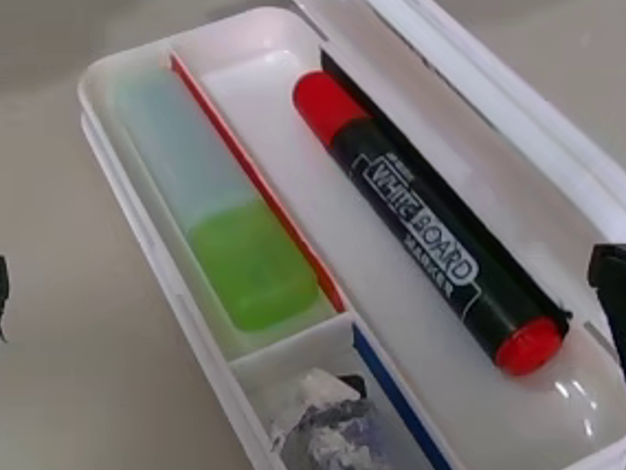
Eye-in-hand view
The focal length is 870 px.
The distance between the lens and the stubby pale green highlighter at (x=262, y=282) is 23 cm.
